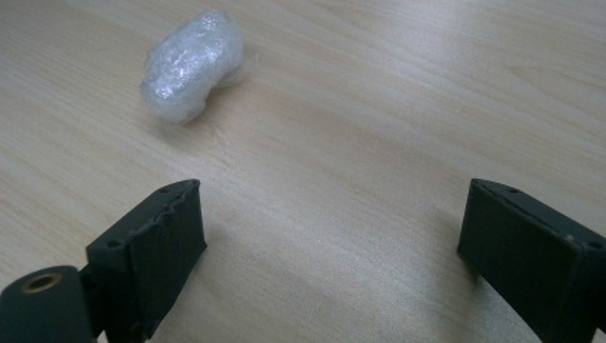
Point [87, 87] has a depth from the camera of fourteen centimetres.
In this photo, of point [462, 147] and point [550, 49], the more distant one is point [550, 49].
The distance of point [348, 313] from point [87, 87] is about fourteen centimetres.
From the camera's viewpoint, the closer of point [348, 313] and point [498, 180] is point [348, 313].
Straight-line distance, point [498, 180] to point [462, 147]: two centimetres.
